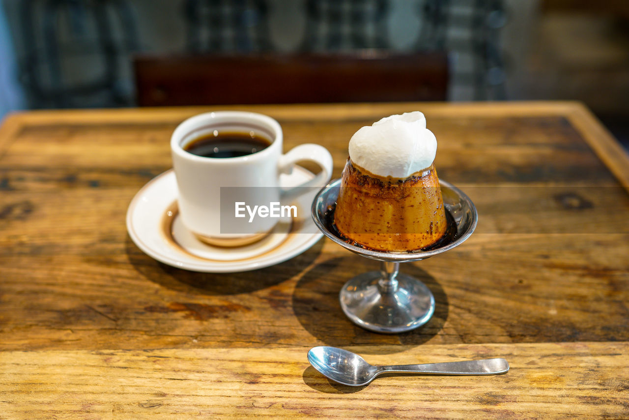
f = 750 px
Could you estimate how far the white saucer is from the camera?
Answer:
The camera is 56.2cm from the white saucer.
Could you estimate how far the metal spoon is from the camera?
Answer:
The camera is 47.7cm from the metal spoon.
Could you estimate how far the white coffee cup is from the camera?
Answer:
The camera is 53.7cm from the white coffee cup.
